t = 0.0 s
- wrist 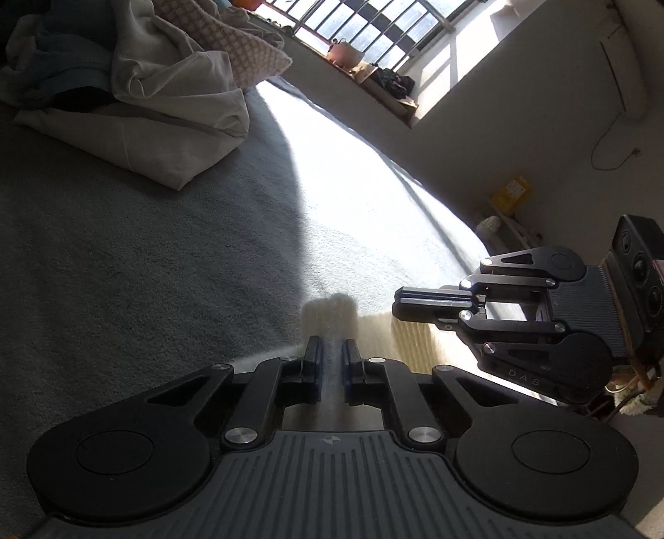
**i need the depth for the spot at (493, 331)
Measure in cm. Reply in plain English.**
Somewhere near 16.3 centimetres.

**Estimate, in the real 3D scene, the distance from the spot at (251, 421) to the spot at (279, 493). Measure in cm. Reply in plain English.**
About 2.5 centimetres.

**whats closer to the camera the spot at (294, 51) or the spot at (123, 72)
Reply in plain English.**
The spot at (123, 72) is closer to the camera.

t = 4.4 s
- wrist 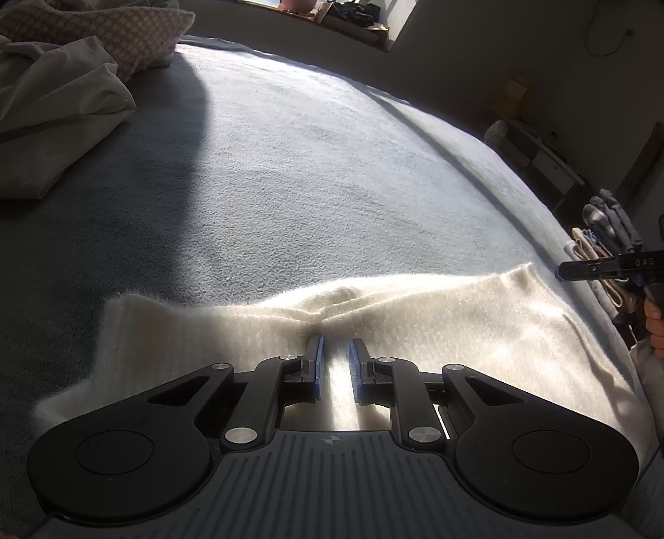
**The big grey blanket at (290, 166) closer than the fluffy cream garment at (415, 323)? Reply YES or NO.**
NO

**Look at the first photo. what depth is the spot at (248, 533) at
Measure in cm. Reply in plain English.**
3.5 centimetres from the camera.

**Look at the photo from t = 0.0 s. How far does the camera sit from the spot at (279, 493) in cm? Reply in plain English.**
I'd estimate 4.4 centimetres.

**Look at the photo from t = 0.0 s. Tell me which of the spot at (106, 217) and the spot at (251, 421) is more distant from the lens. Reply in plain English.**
It would be the spot at (106, 217).

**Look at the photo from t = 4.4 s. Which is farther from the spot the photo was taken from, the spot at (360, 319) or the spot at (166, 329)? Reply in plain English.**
The spot at (360, 319).

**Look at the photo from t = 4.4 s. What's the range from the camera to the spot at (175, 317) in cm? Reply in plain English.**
Roughly 12.2 centimetres from the viewpoint.

